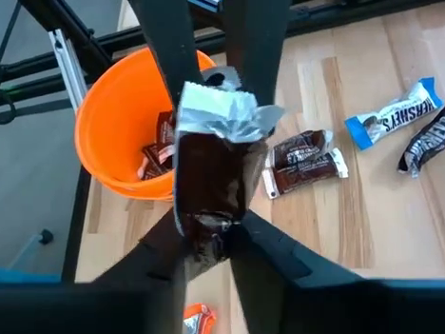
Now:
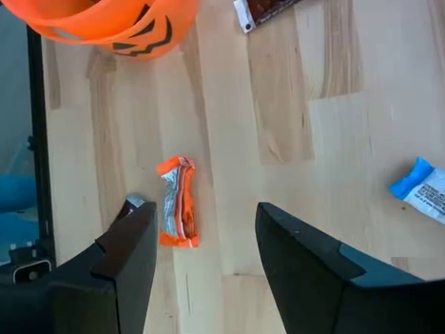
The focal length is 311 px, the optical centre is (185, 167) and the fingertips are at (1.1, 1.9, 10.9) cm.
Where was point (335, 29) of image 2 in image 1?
[348, 209]
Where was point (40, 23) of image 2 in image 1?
[109, 182]
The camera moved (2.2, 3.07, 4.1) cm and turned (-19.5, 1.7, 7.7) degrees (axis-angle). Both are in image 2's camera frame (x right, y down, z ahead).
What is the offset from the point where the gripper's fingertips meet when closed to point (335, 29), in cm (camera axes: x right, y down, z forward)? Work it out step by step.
Same point in image 1: (348, 209)
Lens distortion: small
Corrected for the turn = (348, 209) rotated by (19.5, -1.7, -7.7) degrees = (337, 80)
Shift in y = 80 − 29 = 51 px
Pixels from centre = 80 − 167 = -87 px
Depth = (focal length × move down − pixels from centre × move ahead) ÷ shift = (311 × 3.07 − (-87) × 4.1) ÷ 51 = (954.77 − (-356.7)) ÷ 51 = 1311.47 ÷ 51 = 25.7 cm
Right of the camera = (x − centre x) × depth ÷ focal length = (335 − 185) × 25.7 ÷ 311 = 12.4 cm
Down from the camera = (y − centre y) × depth ÷ focal length = (29 − 167) × 25.7 ÷ 311 = -11.4 cm
From the fingertips = (right, down, depth) − fingertips = (12.4, -11.4, 25.7) − (1.1, 1.9, 10.9) = (11.3, -13.3, 14.8) cm
Between the fingers? no
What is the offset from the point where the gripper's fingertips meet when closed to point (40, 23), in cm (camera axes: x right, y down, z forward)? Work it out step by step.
Same point in image 1: (109, 182)
Lens distortion: small
Corrected for the turn = (109, 182) rotated by (19.5, -1.7, -7.7) degrees = (92, 85)
Shift in y = 85 − 23 = 62 px
Pixels from centre = 85 − 167 = -82 px
Depth = (focal length × move down − pixels from centre × move ahead) ÷ shift = (311 × 3.07 − (-82) × 4.1) ÷ 62 = (954.77 − (-336.2)) ÷ 62 = 1290.97 ÷ 62 = 20.8 cm
Right of the camera ≈ -9.8 cm
Down from the camera ≈ -9.8 cm
From the fingertips = (right, down, depth) − fingertips = (-9.8, -9.8, 20.8) − (1.1, 1.9, 10.9) = (-10.9, -11.7, 9.9) cm
Between the fingers? no
